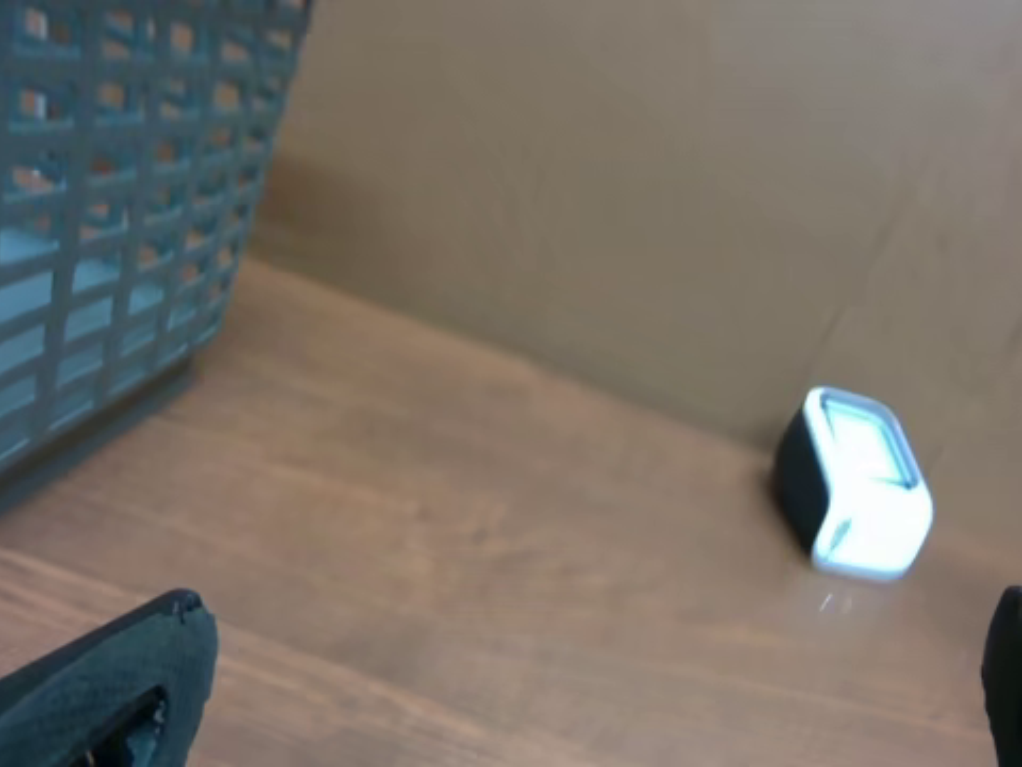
Measure the white barcode scanner at (850,488) for me, longest side. Give it in centimetres. Just the number.
15.1
depth from camera for the white barcode scanner at (850,488)
Give it in centimetres. Just the number.
49.3
Need depth of the grey plastic basket at (90,107) from the camera. Give it in centimetres. Just the number.
23.6
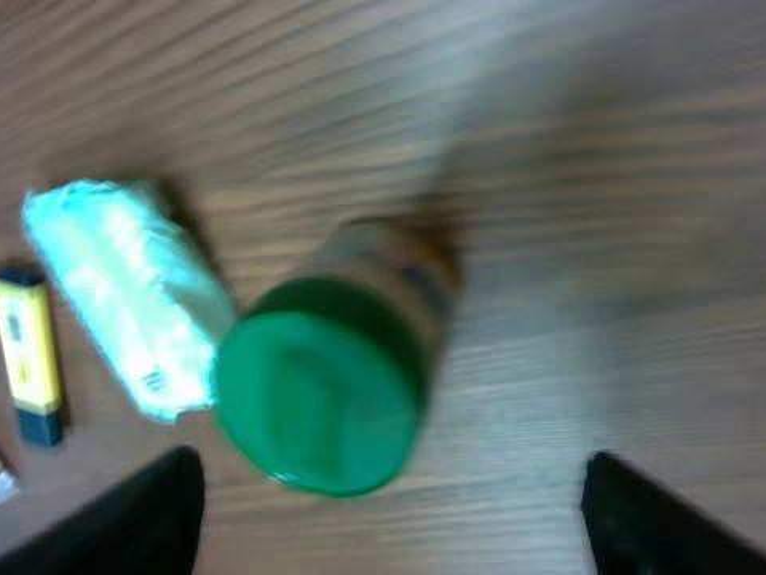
depth from camera for the yellow marker at (16,286)
Give it in centimetres. Just the number.
26.1
